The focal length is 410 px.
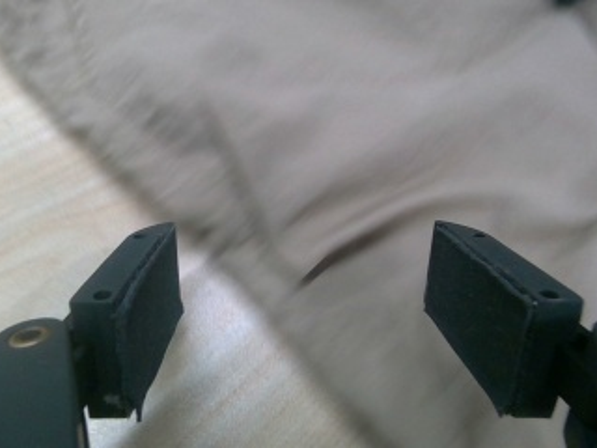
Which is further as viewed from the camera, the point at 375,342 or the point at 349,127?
the point at 349,127

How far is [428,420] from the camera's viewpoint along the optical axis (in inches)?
3.68

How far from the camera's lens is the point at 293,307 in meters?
0.100

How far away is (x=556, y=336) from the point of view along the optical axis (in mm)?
69

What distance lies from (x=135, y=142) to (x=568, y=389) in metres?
0.131

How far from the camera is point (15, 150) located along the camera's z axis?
4.92 inches

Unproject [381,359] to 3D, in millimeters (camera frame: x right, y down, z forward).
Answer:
(19, 32, 98)

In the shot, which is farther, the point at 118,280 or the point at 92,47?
the point at 92,47

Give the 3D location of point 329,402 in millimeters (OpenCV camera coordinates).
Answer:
(7, 44, 101)

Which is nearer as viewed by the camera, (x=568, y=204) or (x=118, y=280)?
(x=118, y=280)

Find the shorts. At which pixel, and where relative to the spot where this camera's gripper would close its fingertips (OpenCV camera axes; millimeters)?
(388, 140), offset (34, -39, 43)

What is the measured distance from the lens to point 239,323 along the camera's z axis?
0.373 ft

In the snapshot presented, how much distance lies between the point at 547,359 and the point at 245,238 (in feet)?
0.233

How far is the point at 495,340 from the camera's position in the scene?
0.253 feet

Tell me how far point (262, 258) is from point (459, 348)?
0.166ft

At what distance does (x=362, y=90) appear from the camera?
0.570 ft

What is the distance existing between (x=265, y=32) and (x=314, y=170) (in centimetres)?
7.4

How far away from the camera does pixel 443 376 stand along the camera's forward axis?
100mm
